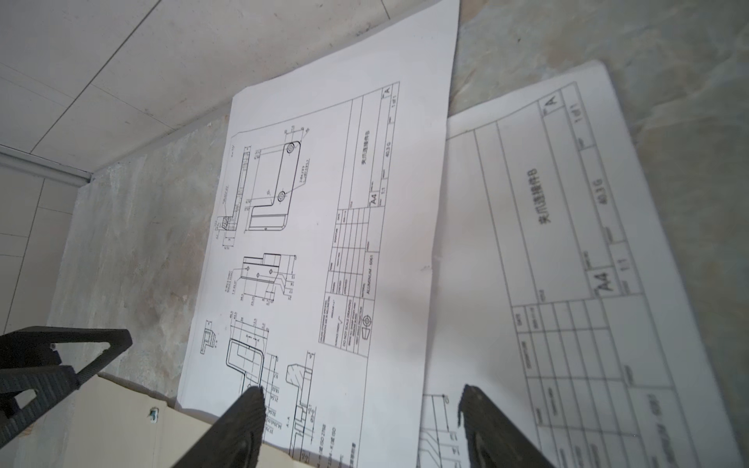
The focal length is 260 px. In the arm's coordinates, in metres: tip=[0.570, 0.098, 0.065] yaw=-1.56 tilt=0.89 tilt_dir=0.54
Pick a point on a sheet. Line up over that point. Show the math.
Sheet: pixel (310, 319)
Spot straight below the gripper: (401, 380)
Gap right in the image ≈ -0.059 m
Gap up in the image ≈ 0.028 m
Image right, in the arm's axes = (cos(yaw), sin(yaw)) = (cos(-1.56), sin(-1.56)) = (0.011, -1.000)
Image up, in the arm's axes = (-sin(yaw), cos(yaw)) = (1.000, 0.011)
Move = gap right × image right + gap up × image up = -0.059 × (0.011, -1.000) + 0.028 × (1.000, 0.011) = (0.027, 0.059) m
New position = tip + move = (0.570, 0.098) + (0.027, 0.059) = (0.597, 0.157) m
Length of the move = √(0.027² + 0.059²) = 0.065 m
Lined up before moving (within 0.02 m)? 0.065 ≥ 0.02, so no
